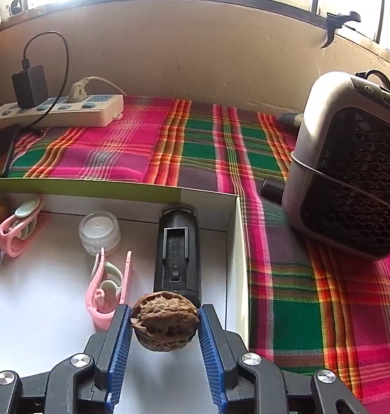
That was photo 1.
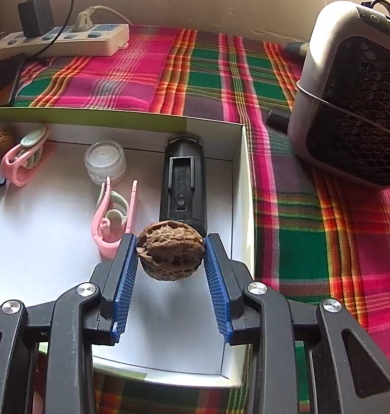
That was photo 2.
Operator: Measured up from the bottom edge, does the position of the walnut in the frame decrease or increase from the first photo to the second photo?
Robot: increase
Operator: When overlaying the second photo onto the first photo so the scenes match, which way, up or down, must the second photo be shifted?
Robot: down
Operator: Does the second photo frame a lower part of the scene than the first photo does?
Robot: yes
